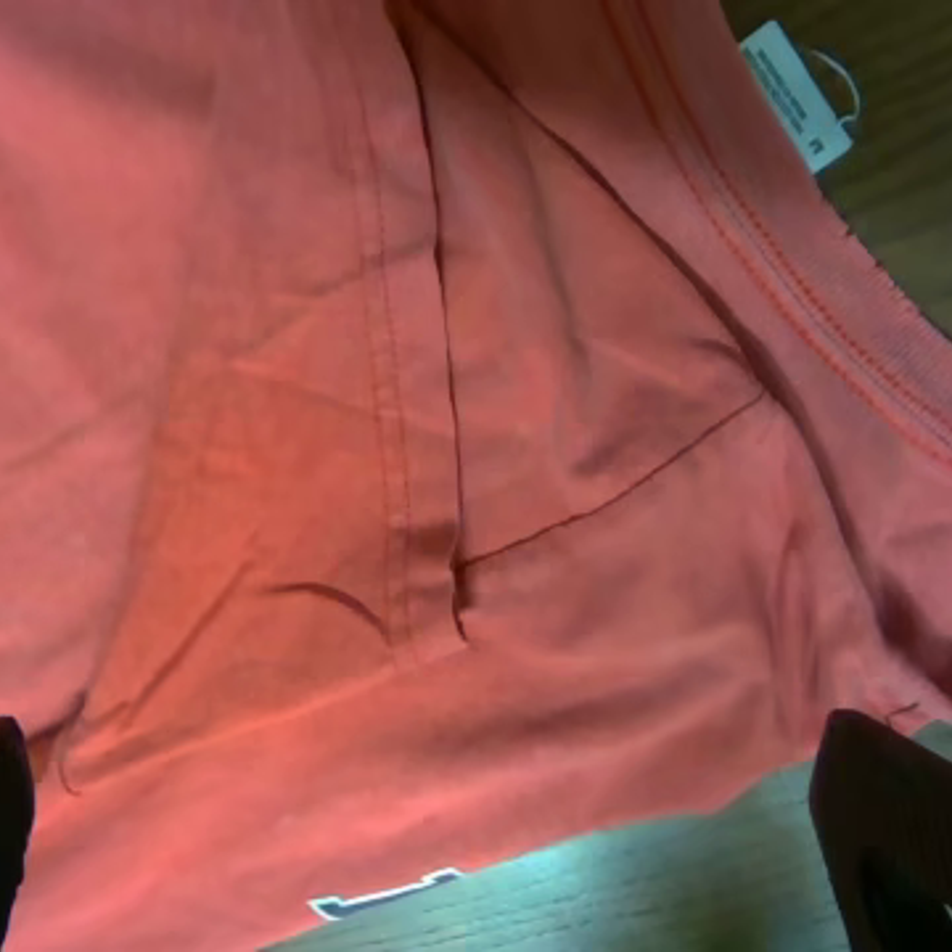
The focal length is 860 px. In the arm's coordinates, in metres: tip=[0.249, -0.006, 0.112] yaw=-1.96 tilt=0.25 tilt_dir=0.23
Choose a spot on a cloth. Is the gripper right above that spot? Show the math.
Cloth: at (273, 387)
Spot straight below the gripper: (492, 502)
Error right in the image: about -0.056 m
Error up in the image: about 0.028 m
Image right, in the arm's axes = (cos(yaw), sin(yaw)) = (cos(-1.96), sin(-1.96)) = (-0.379, -0.925)
Image up, in the arm's axes = (-sin(yaw), cos(yaw)) = (0.925, -0.379)
Move = error right * image right + error up * image up = -0.056 * (-0.379, -0.925) + 0.028 * (0.925, -0.379) = (0.047, 0.041) m
Target = tip + move = (0.249, -0.006) + (0.047, 0.041) = (0.296, 0.035) m
Distance to move = sqrt(0.047^2 + 0.041^2) = 0.062 m
Lined up (within 0.02 m)? 0.062 >= 0.02, so no
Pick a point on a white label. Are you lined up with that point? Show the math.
White label: at (821, 136)
Spot straight below the gripper: (492, 502)
Error right in the image: about 0.070 m
Error up in the image: about 0.086 m
Image right, in the arm's axes = (cos(yaw), sin(yaw)) = (cos(-1.96), sin(-1.96)) = (-0.379, -0.925)
Image up, in the arm's axes = (-sin(yaw), cos(yaw)) = (0.925, -0.379)
Move = error right * image right + error up * image up = 0.070 * (-0.379, -0.925) + 0.086 * (0.925, -0.379) = (0.053, -0.097) m
Target = tip + move = (0.249, -0.006) + (0.053, -0.097) = (0.302, -0.103) m
Distance to move = sqrt(0.053^2 + (-0.097)^2) = 0.111 m
Lined up (within 0.02 m)? 0.111 >= 0.02, so no
